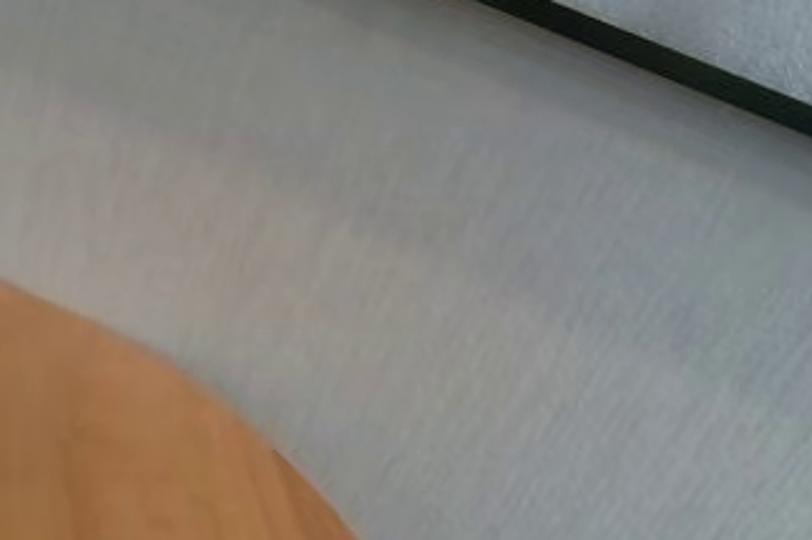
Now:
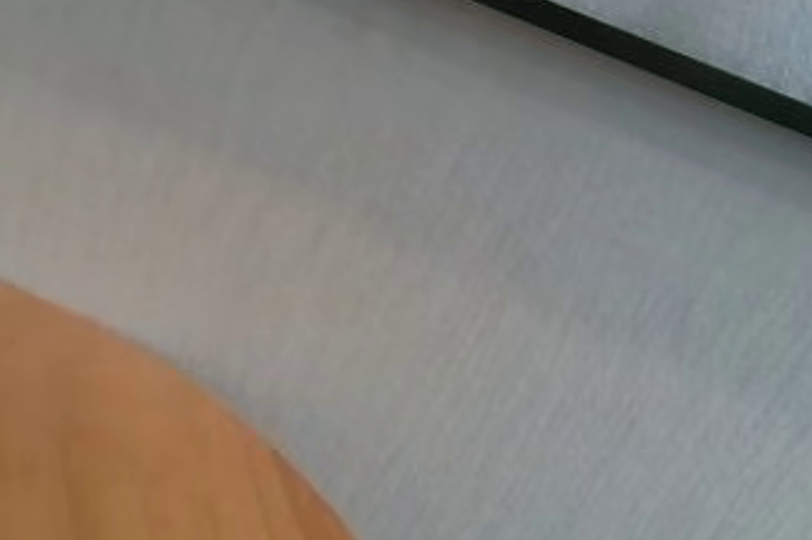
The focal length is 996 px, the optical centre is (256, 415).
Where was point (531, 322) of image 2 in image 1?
[533, 323]
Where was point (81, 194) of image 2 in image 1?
[83, 195]
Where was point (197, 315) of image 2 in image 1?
[198, 315]
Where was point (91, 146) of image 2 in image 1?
[93, 147]
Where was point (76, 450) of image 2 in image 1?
[78, 451]
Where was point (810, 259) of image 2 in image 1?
out of view
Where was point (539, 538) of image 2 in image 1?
out of view
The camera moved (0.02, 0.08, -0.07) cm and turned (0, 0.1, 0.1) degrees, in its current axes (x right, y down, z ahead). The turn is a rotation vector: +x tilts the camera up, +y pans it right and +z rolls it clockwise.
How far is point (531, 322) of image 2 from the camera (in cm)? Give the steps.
In image 1: (533, 323)
Lens distortion: small
Corrected for the turn = (533, 323) rotated by (0, -0.1, -0.1) degrees = (531, 323)
Disparity in y = 323 − 322 = 1 px, too small to triangulate
Depth by eye ≈ 51.8 cm
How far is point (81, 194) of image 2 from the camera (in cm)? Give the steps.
In image 1: (83, 195)
Lens distortion: small
Corrected for the turn = (83, 195) rotated by (0, -0.1, -0.1) degrees = (81, 195)
Disparity in y = 195 − 194 = 1 px, too small to triangulate
Depth by eye ≈ 55.9 cm
